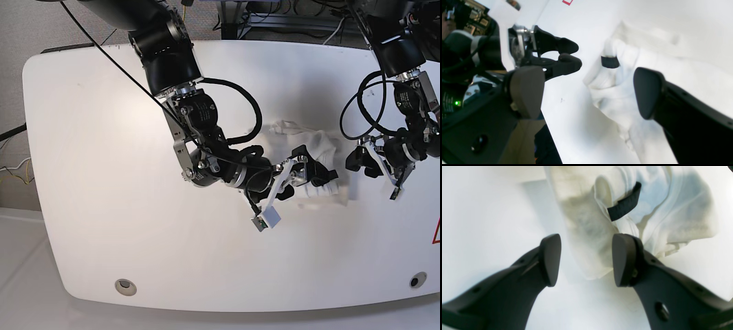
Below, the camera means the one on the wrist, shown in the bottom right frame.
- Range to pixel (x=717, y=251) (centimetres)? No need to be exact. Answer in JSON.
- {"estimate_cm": 25}
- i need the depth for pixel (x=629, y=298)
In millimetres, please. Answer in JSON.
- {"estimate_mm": 220}
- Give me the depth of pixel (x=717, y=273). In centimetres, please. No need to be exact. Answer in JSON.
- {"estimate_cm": 25}
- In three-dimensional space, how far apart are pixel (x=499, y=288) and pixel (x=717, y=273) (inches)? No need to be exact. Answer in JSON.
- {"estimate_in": 14}
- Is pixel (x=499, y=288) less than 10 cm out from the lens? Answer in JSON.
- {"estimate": true}
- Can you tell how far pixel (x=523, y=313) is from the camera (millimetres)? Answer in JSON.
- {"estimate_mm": 75}
